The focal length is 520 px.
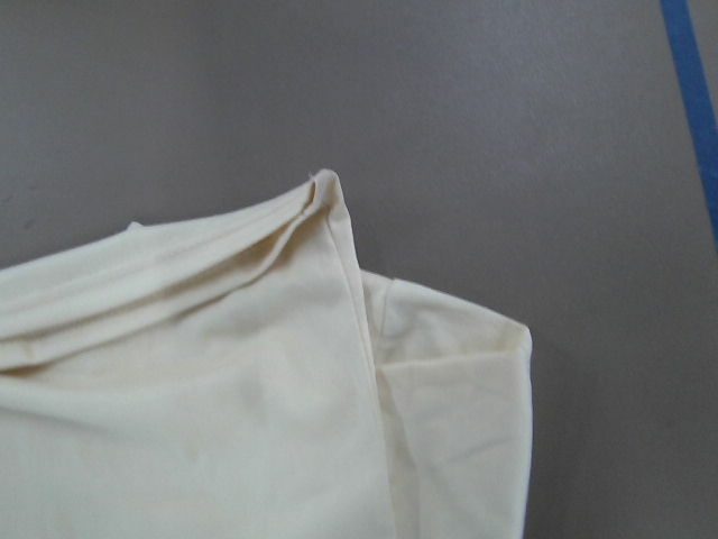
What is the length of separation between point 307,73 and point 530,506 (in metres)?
0.215

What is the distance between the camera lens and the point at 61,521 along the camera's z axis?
24.6 cm

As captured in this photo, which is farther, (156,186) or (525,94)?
(156,186)

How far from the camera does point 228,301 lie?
0.240 meters

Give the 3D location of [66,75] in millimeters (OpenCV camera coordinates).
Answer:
(-160, -105, 282)

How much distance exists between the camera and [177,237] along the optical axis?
251 millimetres

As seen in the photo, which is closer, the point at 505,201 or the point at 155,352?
the point at 505,201

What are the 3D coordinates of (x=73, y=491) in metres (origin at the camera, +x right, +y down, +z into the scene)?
(-0.136, 0.106, 0.246)

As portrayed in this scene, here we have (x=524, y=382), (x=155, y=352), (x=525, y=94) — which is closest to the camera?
(x=524, y=382)

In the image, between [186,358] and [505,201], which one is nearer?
[505,201]

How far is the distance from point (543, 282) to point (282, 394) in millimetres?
122

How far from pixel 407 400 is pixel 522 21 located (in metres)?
0.172

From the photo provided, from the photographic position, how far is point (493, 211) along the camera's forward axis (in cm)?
22.1

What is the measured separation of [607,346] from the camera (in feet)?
0.676

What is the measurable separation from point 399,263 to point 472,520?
0.106 m

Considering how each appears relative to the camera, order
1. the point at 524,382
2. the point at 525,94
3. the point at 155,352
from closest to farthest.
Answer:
the point at 524,382 → the point at 525,94 → the point at 155,352

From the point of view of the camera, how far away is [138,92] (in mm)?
270

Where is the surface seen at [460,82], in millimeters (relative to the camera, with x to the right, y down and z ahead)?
(45, -83, 232)

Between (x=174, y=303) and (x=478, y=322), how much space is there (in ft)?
0.463

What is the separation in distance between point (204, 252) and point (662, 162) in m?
0.203

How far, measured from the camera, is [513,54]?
22.9 cm

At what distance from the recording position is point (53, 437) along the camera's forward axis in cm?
25.3

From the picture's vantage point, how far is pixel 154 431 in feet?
0.787
